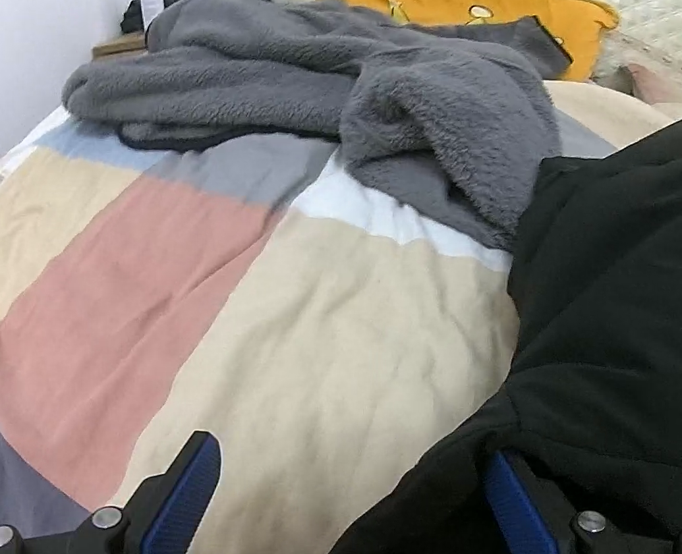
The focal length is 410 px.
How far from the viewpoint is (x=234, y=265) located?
26.0cm

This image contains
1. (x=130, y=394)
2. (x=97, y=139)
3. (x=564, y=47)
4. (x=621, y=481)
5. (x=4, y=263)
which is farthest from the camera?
(x=564, y=47)

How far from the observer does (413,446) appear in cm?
17.5

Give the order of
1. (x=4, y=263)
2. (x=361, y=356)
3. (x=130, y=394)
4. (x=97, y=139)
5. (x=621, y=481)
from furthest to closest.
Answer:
(x=97, y=139), (x=4, y=263), (x=361, y=356), (x=130, y=394), (x=621, y=481)

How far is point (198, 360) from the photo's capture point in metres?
0.20

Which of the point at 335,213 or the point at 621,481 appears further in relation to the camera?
the point at 335,213

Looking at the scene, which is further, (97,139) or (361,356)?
(97,139)

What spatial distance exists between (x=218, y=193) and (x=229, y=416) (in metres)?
0.20

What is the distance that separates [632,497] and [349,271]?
20.7 centimetres

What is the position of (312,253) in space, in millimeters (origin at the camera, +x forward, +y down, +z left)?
(267, -15, 19)

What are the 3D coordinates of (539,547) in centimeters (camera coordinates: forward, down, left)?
(6.2, 5.4, -4.1)

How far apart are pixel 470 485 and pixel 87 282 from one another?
26.5 cm

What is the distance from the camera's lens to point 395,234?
28.7 cm

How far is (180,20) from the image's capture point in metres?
0.47

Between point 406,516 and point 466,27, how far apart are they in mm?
758

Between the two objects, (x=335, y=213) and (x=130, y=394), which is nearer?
(x=130, y=394)

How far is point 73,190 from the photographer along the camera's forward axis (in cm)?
33.6

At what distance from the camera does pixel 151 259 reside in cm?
26.5

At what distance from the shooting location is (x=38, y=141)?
0.42 metres

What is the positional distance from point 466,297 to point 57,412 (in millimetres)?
248

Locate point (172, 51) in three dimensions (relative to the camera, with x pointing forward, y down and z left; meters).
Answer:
(0.422, -0.289, 0.207)

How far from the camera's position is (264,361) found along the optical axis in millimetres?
201

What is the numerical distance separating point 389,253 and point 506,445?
18.5 cm
